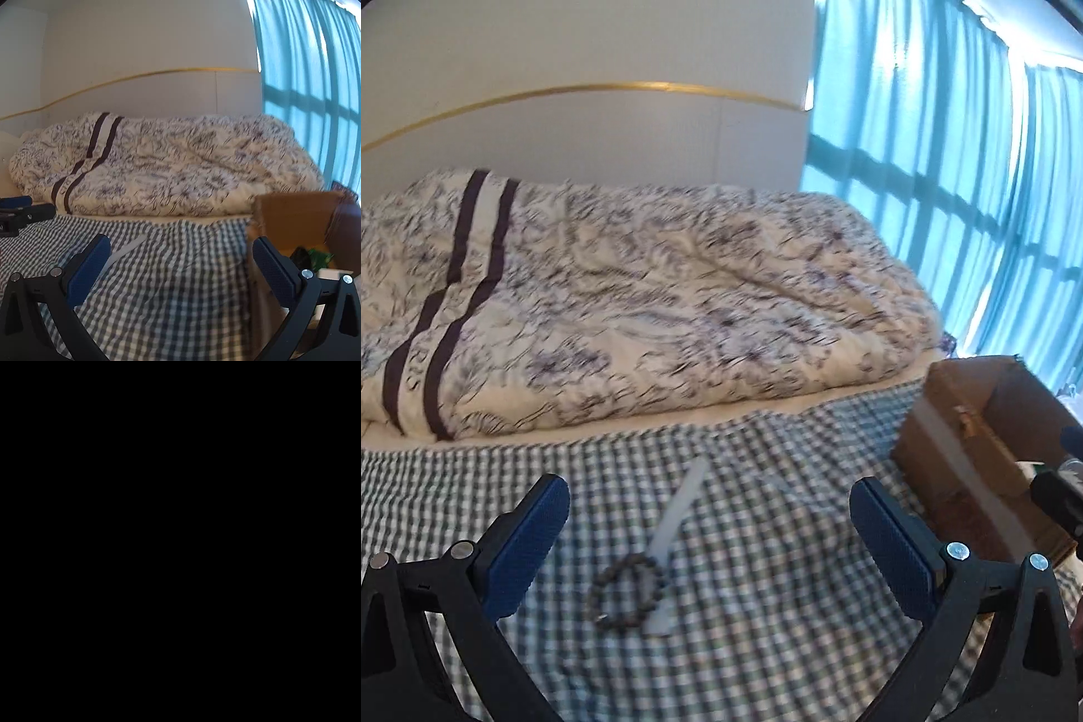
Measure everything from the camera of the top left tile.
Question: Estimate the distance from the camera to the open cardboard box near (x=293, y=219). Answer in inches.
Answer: 11.0 inches

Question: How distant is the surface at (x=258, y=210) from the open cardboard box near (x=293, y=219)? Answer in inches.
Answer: 4.4 inches

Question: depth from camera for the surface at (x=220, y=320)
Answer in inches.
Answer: 8.1 inches

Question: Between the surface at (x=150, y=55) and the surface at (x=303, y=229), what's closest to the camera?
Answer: The surface at (x=303, y=229)

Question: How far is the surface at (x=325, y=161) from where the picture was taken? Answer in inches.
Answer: 46.4 inches

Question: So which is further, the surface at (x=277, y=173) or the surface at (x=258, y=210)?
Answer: The surface at (x=277, y=173)

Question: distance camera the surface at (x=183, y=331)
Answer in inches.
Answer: 7.6 inches

